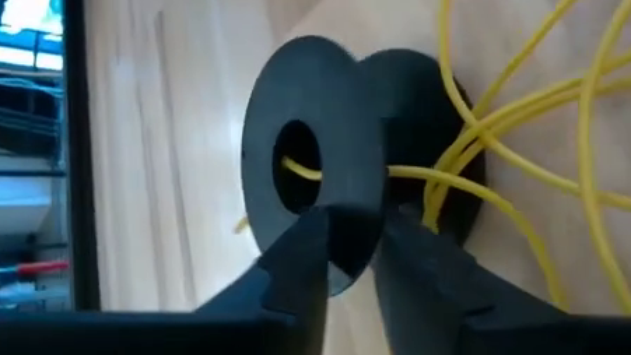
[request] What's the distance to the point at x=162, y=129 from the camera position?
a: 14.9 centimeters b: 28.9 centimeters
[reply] b: 28.9 centimeters
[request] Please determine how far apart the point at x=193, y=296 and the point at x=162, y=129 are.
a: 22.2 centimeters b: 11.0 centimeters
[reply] b: 11.0 centimeters
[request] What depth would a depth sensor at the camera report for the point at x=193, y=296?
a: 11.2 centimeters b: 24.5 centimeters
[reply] b: 24.5 centimeters
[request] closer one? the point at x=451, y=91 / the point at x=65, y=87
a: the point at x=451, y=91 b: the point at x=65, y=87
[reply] a: the point at x=451, y=91
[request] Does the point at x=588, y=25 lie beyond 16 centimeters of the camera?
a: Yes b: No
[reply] b: No
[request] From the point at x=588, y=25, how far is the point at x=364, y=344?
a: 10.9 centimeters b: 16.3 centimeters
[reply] a: 10.9 centimeters
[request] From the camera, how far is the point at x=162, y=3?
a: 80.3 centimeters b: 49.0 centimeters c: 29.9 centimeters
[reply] c: 29.9 centimeters
